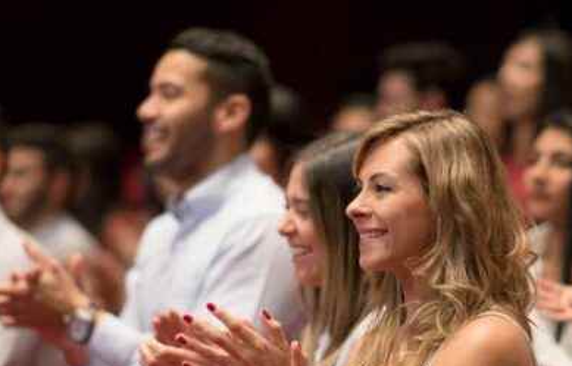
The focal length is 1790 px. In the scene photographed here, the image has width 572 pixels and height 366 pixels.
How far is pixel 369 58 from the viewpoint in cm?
945

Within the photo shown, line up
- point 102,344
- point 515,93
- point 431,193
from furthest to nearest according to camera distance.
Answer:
point 515,93 → point 102,344 → point 431,193

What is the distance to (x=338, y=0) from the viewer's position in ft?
31.2

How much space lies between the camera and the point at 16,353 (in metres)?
3.78

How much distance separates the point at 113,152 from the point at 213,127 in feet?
12.7

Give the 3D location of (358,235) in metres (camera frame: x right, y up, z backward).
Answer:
(0.12, -0.09, -2.97)

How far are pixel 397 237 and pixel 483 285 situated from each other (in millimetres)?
144

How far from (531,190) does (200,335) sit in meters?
1.69

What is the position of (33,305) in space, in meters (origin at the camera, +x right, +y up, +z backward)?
(-0.48, -0.23, -3.41)

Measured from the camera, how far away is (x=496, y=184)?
8.60 ft

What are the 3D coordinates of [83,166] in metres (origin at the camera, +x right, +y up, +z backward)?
(-0.82, 0.06, -7.24)

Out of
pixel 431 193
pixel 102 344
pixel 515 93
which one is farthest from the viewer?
pixel 515 93

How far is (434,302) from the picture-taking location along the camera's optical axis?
2.58 m

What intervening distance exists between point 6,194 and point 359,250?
3.43 metres

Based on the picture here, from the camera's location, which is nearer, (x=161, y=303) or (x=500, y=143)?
(x=161, y=303)

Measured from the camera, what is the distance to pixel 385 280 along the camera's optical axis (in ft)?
9.14

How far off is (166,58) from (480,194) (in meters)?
1.44

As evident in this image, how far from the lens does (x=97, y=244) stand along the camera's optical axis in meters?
6.73

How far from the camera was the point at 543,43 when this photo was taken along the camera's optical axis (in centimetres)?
568

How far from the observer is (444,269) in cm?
257

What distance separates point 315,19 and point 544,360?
6507mm

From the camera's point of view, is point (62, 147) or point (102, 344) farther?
point (62, 147)
